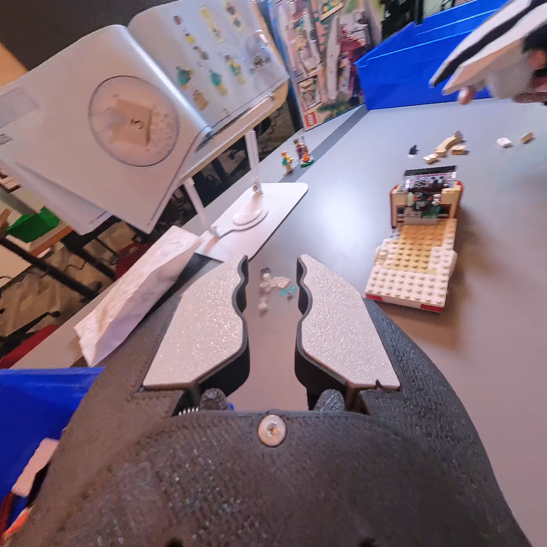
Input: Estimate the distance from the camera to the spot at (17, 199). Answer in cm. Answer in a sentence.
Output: The range from the camera to the spot at (17, 199) is 329.6 centimeters.
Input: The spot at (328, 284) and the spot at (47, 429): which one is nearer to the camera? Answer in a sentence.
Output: The spot at (328, 284) and the spot at (47, 429) differ in depth, and the closer of them is the spot at (328, 284).
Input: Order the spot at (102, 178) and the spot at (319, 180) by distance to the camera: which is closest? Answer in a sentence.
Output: Looking at the spot at (102, 178) and the spot at (319, 180), the camera sits closer to the spot at (102, 178).
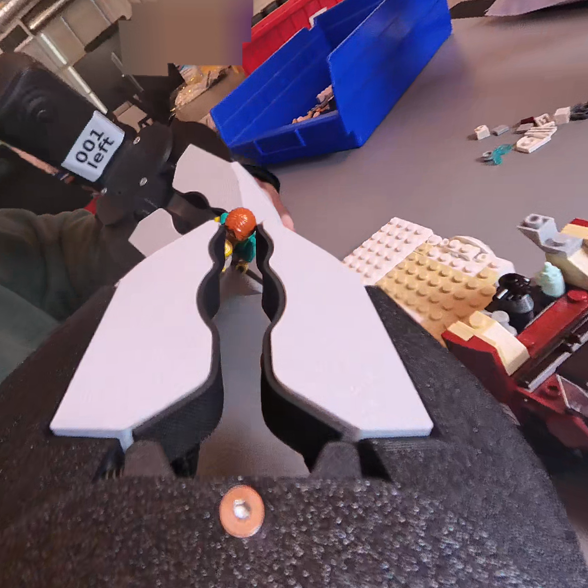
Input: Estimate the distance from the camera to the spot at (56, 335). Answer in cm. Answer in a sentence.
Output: The range from the camera to the spot at (56, 335) is 7.6 centimeters.
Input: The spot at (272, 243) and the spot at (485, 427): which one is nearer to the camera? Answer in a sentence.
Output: The spot at (272, 243) and the spot at (485, 427) differ in depth, and the closer of them is the spot at (485, 427).
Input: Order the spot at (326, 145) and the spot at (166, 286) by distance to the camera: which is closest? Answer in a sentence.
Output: Looking at the spot at (326, 145) and the spot at (166, 286), the camera sits closer to the spot at (166, 286).
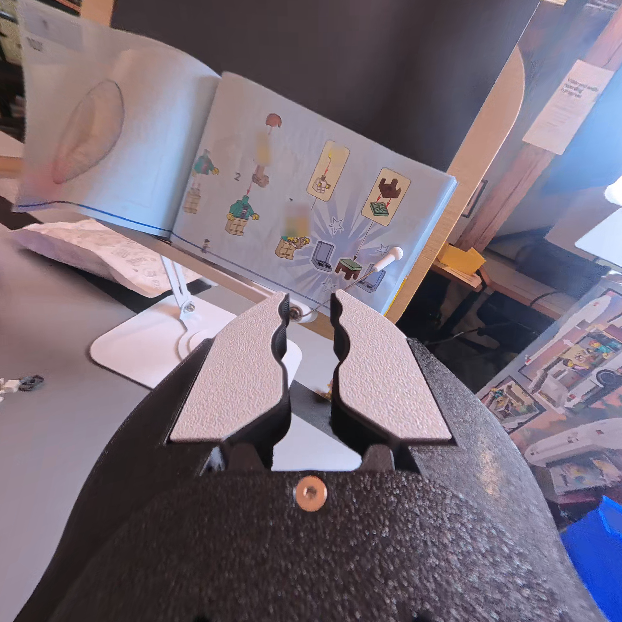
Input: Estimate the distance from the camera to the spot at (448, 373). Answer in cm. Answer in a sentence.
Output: The range from the camera to the spot at (448, 373) is 8.1 centimeters.
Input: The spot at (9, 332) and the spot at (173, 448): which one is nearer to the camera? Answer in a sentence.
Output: The spot at (9, 332) and the spot at (173, 448) differ in depth, and the closer of them is the spot at (173, 448).
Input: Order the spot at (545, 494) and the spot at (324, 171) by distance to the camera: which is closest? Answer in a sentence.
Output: Looking at the spot at (545, 494) and the spot at (324, 171), the camera sits closer to the spot at (324, 171).
